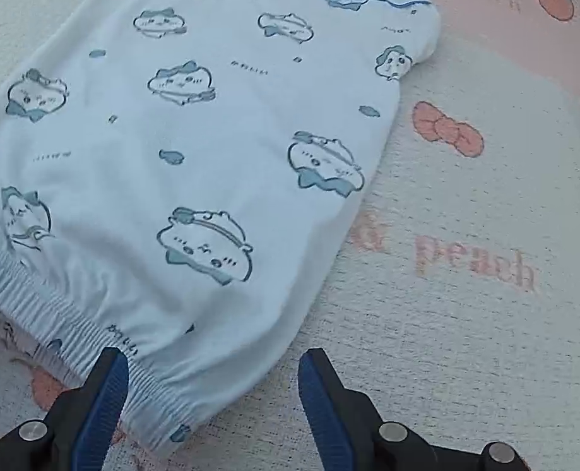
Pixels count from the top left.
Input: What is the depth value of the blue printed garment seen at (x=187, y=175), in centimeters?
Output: 17.9
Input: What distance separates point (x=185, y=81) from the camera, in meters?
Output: 0.209
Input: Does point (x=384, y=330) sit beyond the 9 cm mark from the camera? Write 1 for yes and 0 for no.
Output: 1
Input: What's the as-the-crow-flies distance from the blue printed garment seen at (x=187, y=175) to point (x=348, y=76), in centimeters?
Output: 12.6
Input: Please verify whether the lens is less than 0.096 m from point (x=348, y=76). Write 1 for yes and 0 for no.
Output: 0
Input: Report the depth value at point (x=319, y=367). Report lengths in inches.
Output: 4.1
